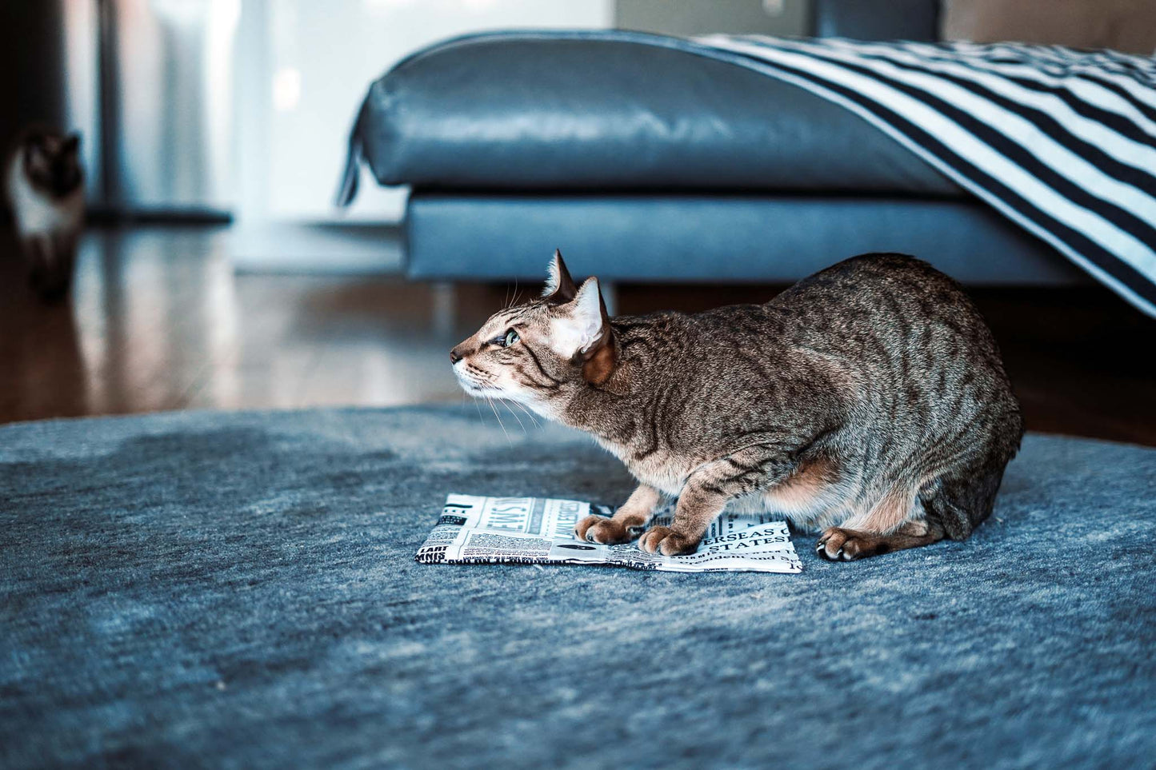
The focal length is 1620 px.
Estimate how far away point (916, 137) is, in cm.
153.0
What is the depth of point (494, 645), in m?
0.955
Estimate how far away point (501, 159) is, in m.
1.567
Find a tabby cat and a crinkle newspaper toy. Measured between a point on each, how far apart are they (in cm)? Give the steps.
Tabby cat: pixel (774, 404), depth ≈ 111.5 cm
Crinkle newspaper toy: pixel (558, 544), depth ≈ 112.1 cm
Offset in the image plane ≈ 17.6 cm
Depth offset = 112.1 - 111.5 = 0.6 cm
Total distance = sqrt(offset in the image plane^2 + depth offset^2) = sqrt(17.6^2 + 0.6^2) = 17.6 cm
